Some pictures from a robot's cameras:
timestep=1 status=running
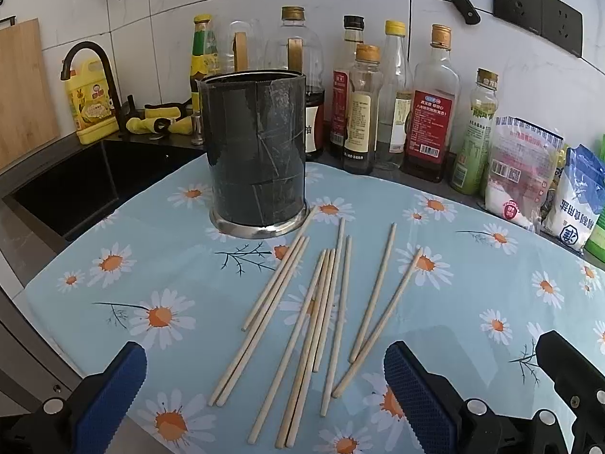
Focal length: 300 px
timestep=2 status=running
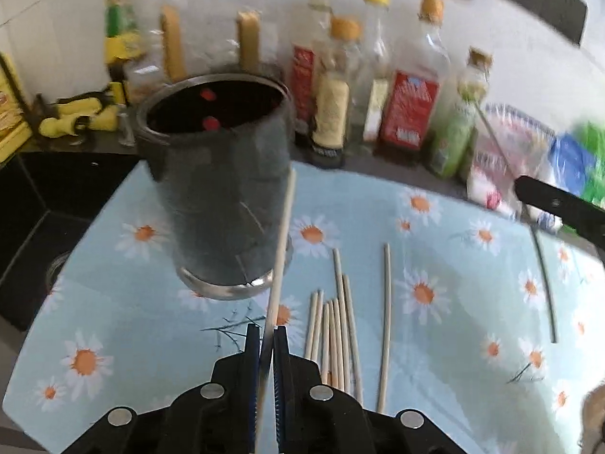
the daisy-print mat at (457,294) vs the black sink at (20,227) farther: The black sink.
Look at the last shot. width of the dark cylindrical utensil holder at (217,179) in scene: 9 cm.
